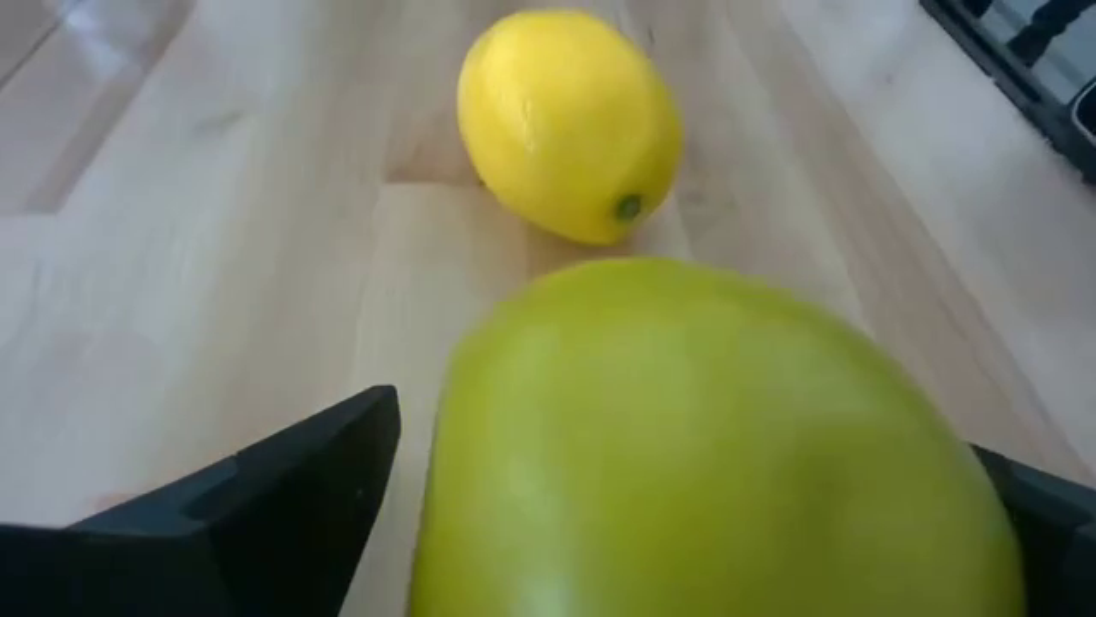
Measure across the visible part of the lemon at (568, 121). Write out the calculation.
True span: about 5.0 cm
Endpoints: (492, 189), (643, 55)
Span in the image = sqrt((643 - 492)^2 + (189 - 55)^2) = 202 px
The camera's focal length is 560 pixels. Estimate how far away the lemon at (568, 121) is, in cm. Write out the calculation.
Depth = focal length * true span / span in the image = 560 * 5.0 / 202 = 13.9 cm
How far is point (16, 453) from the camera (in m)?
0.122
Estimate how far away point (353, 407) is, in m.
0.094
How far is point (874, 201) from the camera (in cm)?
18.8
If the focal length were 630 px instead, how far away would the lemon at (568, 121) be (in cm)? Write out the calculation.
Depth = focal length * true span / span in the image = 630 * 5.0 / 202 = 15.6 cm
